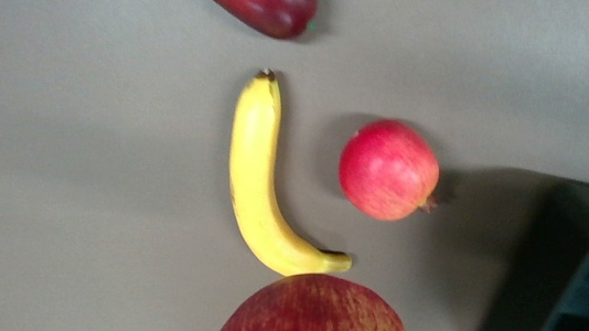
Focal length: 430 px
- Would pulling the banana toward the pink-red round fruit seen at column 389, row 171 mean dragging it to the right in the image?
- Yes
- If y coordinates were measured upward from the bottom edge of the photo, which of the banana or the pink-red round fruit seen at column 389, row 171 would have the smaller y?
- The banana
- Passing an item from the spot of the banana to the spot of the pink-red round fruit seen at column 389, row 171, which image direction does it move: left or right?
- Right
